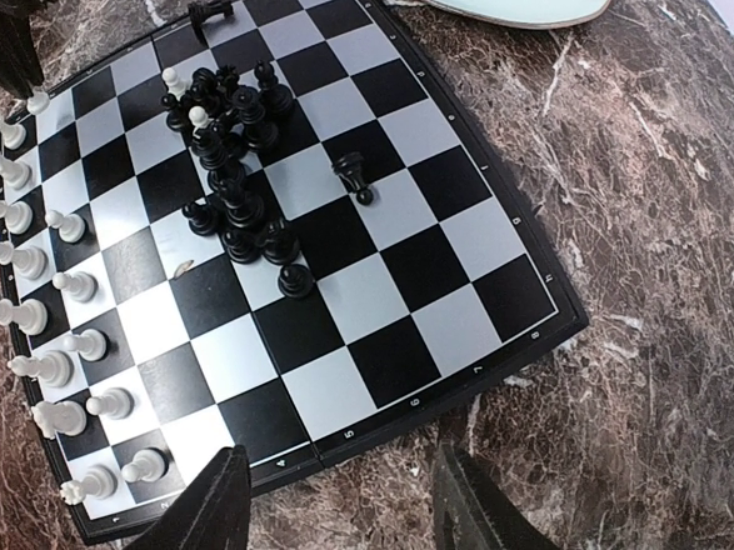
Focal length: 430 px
Centering the tool tip on the board seen at <442, 294> calls for a sideways translation of 0.045 meters to the right.
The gripper is lined up with the small white pawn seen at <14, 134> once it moves 0.214 meters to the left and 0.062 meters up.
Seen from the camera, the board seen at <442, 294> lies at a depth of 0.187 meters.
